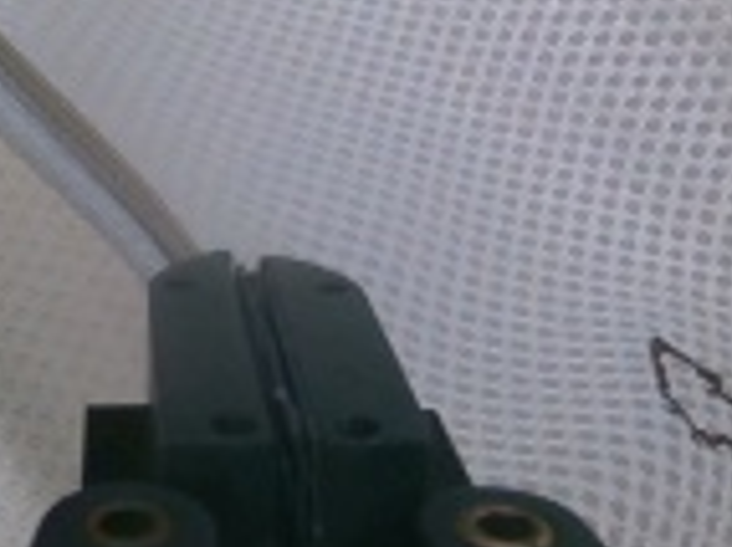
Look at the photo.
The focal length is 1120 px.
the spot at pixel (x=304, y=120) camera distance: 19 centimeters
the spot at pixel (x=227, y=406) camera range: 8 centimeters
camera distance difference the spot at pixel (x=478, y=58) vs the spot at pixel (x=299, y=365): 11 centimeters
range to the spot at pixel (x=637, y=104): 20 centimeters
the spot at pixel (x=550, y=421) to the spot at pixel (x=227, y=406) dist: 10 centimeters
